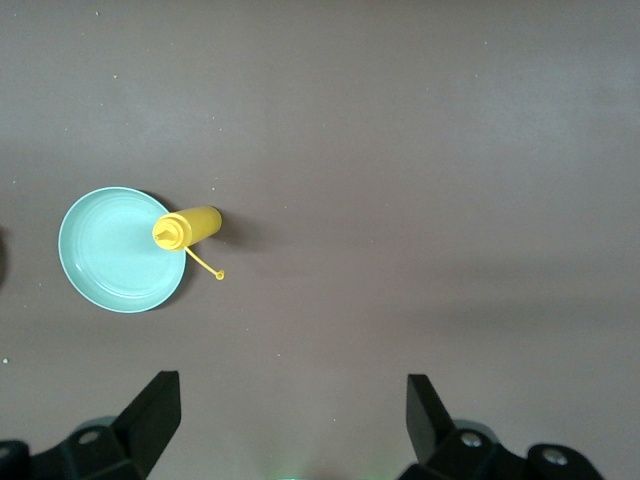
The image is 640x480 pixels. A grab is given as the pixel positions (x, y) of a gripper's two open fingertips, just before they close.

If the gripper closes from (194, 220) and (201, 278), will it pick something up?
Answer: No

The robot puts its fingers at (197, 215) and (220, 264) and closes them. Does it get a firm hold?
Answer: No

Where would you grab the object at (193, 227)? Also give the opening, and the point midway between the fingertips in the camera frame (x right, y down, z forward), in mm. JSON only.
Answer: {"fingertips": [[168, 204], [191, 254]], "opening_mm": 67, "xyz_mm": [-177, -15, 480]}

